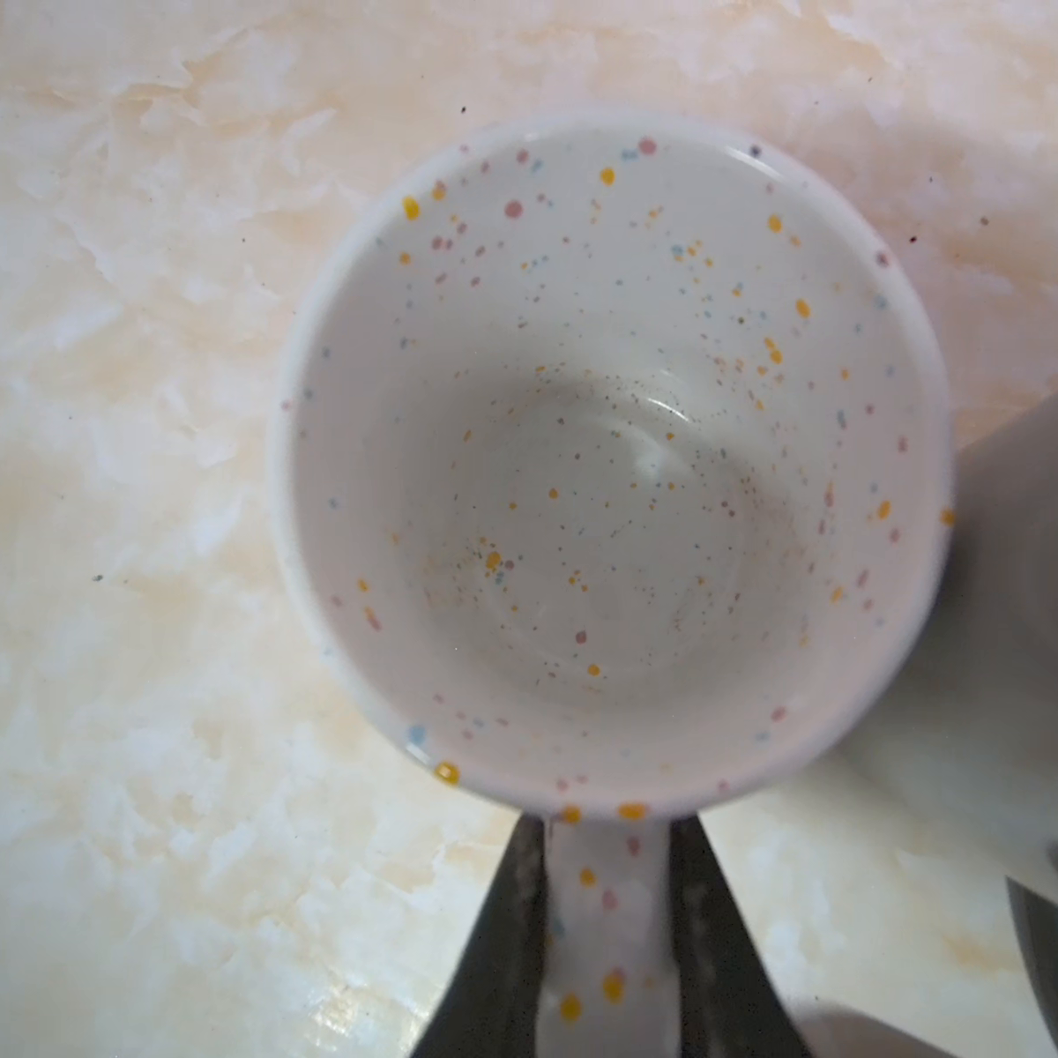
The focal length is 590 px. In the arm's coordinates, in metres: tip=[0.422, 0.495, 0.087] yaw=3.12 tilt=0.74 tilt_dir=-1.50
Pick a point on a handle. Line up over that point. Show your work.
Handle: at (610, 967)
Where the gripper would land: (620, 773)
Error right in the picture ≈ 0.004 m
Error up in the picture ≈ -0.005 m
Picture right, in the arm's axes = (cos(yaw), sin(yaw)) = (cos(3.12), sin(3.12)) = (-1.000, 0.022)
Picture up, in the arm's axes = (-sin(yaw), cos(yaw)) = (-0.022, -1.000)
Move = error right · picture right + error up · picture up = 0.004 · (-1.000, 0.022) + (-0.005) · (-0.022, -1.000) = (-0.004, 0.005) m
New position = tip + move = (0.422, 0.495) + (-0.004, 0.005) = (0.418, 0.500) m
Distance to move = √((-0.004)² + 0.005²) = 0.006 m
Lined up before the move (within 0.02 m)? 0.006 < 0.02, so yes
